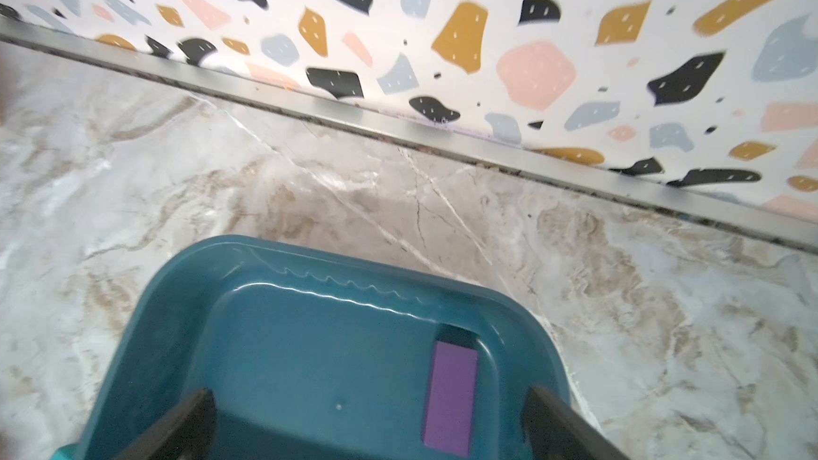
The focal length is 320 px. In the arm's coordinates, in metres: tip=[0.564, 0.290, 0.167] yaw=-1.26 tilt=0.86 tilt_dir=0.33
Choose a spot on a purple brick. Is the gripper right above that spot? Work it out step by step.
Purple brick: pixel (454, 364)
Where the gripper would land: (377, 381)
Offset right in the picture ≈ 0.053 m
Offset up in the picture ≈ 0.010 m
Picture right, in the arm's axes = (cos(yaw), sin(yaw)) = (cos(-1.26), sin(-1.26)) = (0.306, -0.952)
Picture up, in the arm's axes = (-sin(yaw), cos(yaw)) = (0.952, 0.306)
Move = offset right · picture right + offset up · picture up = 0.053 · (0.306, -0.952) + 0.010 · (0.952, 0.306) = (0.026, -0.047) m
New position = tip + move = (0.564, 0.290) + (0.026, -0.047) = (0.590, 0.243) m
Length of the move = √(0.026² + (-0.047)²) = 0.054 m
Lined up (within 0.02 m)? 0.054 ≥ 0.02, so no
